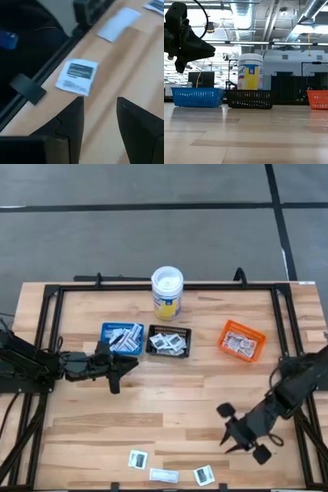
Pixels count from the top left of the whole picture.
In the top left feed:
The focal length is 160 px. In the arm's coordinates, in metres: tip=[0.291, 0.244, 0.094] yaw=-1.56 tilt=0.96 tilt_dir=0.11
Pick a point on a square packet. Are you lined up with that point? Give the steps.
Square packet: at (77, 77)
Going straight down, the gripper lands at: (106, 138)
Offset right in the image ≈ -0.037 m
Offset up in the image ≈ 0.088 m
Image right, in the arm's axes = (cos(yaw), sin(yaw)) = (cos(-1.56), sin(-1.56)) = (0.011, -1.000)
Image up, in the arm's axes = (-sin(yaw), cos(yaw)) = (1.000, 0.011)
Move = offset right × image right + offset up × image up = -0.037 × (0.011, -1.000) + 0.088 × (1.000, 0.011) = (0.088, 0.038) m
New position = tip + move = (0.291, 0.244) + (0.088, 0.038) = (0.379, 0.282) m
Distance to move = √(0.088² + 0.038²) = 0.096 m
Lined up (within 0.02 m)? 0.096 ≥ 0.02, so no
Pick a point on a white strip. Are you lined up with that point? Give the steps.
White strip: at (119, 23)
Going straight down, the gripper lands at: (106, 138)
Offset right in the image ≈ 0.036 m
Offset up in the image ≈ 0.195 m
Image right, in the arm's axes = (cos(yaw), sin(yaw)) = (cos(-1.56), sin(-1.56)) = (0.011, -1.000)
Image up, in the arm's axes = (-sin(yaw), cos(yaw)) = (1.000, 0.011)
Move = offset right × image right + offset up × image up = 0.036 × (0.011, -1.000) + 0.195 × (1.000, 0.011) = (0.195, -0.034) m
New position = tip + move = (0.291, 0.244) + (0.195, -0.034) = (0.486, 0.210) m
Distance to move = √(0.195² + (-0.034)²) = 0.198 m
Lined up (within 0.02 m)? 0.198 ≥ 0.02, so no
